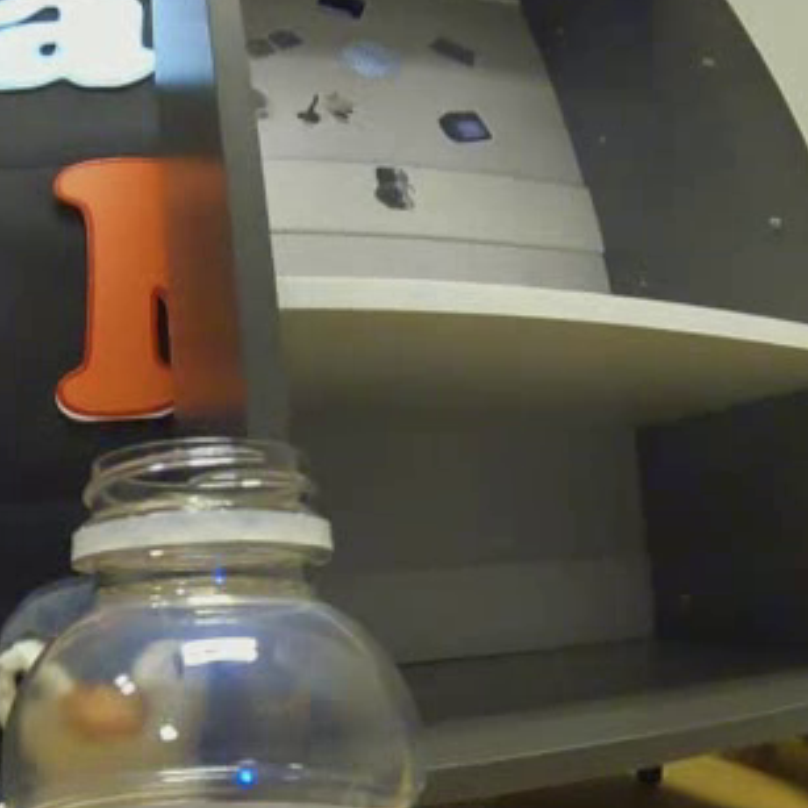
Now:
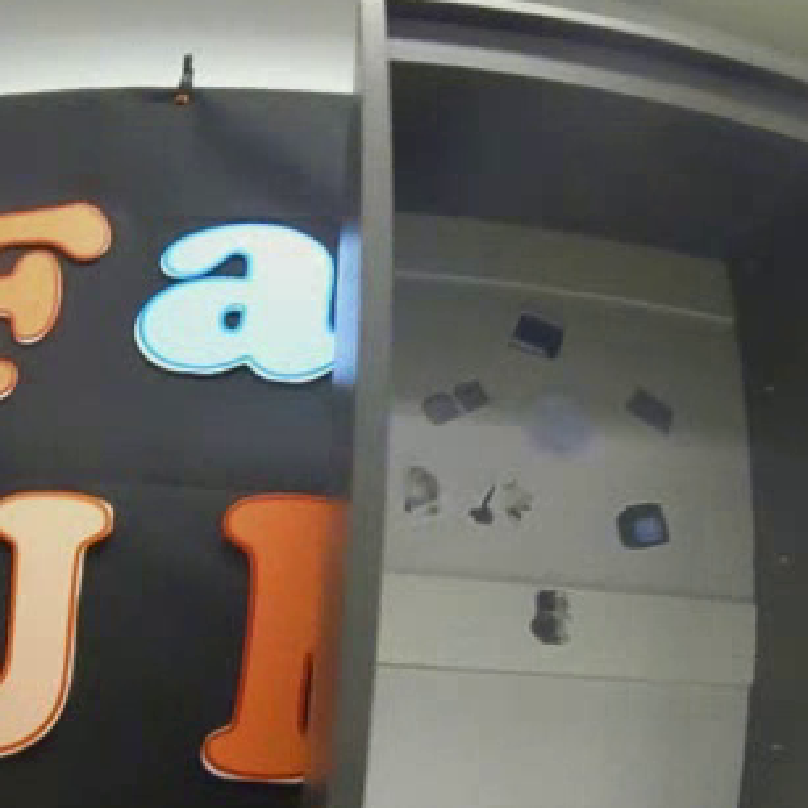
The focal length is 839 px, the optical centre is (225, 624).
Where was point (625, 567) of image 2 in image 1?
[454, 154]
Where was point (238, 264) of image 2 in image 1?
[50, 13]
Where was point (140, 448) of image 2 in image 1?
out of view
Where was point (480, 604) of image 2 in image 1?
[321, 178]
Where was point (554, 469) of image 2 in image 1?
[371, 86]
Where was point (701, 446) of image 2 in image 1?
[505, 78]
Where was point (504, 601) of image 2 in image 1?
[344, 176]
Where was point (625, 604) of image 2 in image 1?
[460, 179]
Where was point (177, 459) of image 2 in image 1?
[1, 153]
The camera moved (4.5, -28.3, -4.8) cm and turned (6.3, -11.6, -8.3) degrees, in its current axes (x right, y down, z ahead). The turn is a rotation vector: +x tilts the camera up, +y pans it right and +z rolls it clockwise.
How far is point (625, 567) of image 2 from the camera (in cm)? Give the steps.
Match in image 1: (454, 154)
Lens distortion: too large to triangulate
Depth ≈ 62.1 cm
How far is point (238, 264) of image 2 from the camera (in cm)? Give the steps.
Match in image 1: (50, 13)
Lens distortion: too large to triangulate
Depth ≈ 89.4 cm
